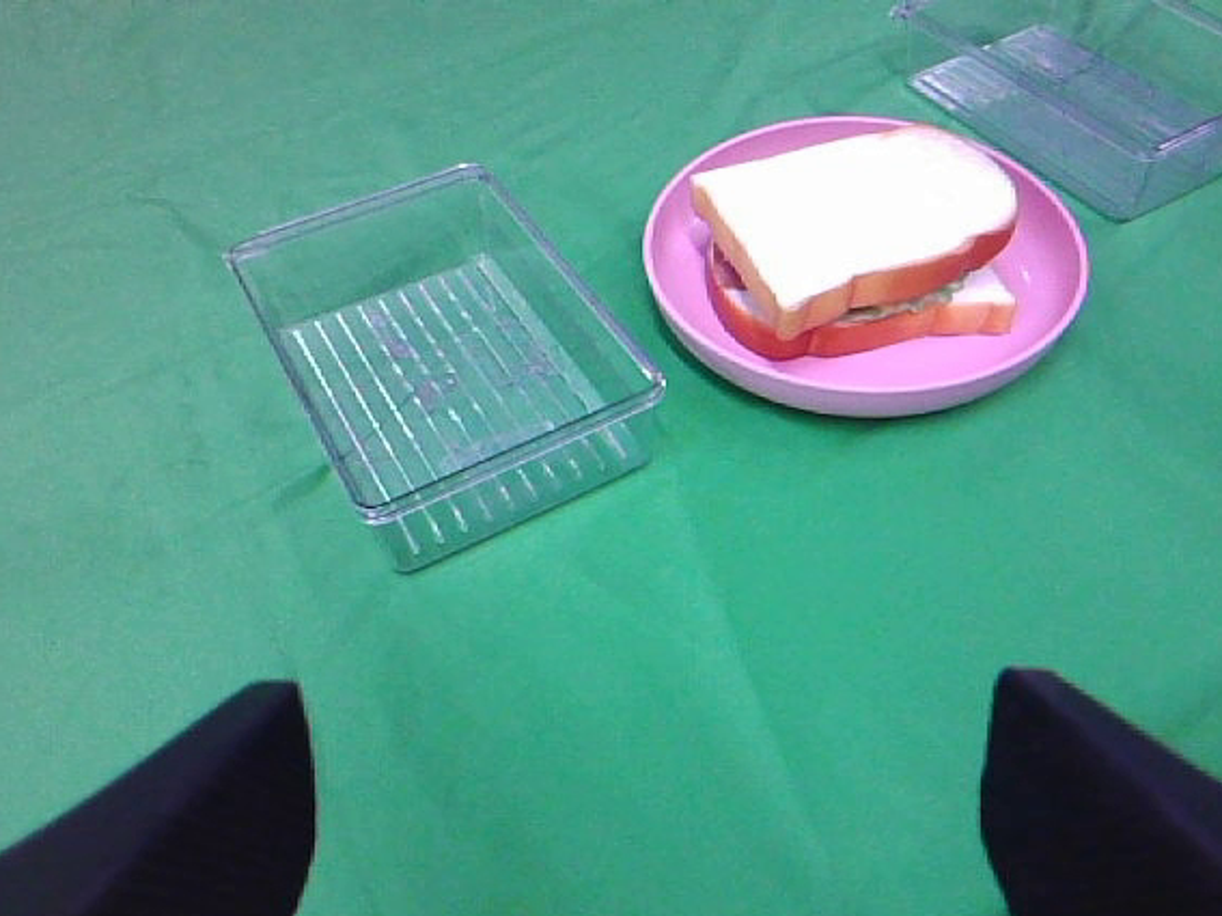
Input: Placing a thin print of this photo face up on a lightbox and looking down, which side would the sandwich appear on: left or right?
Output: Right
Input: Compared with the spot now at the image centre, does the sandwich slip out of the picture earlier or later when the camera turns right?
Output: Later
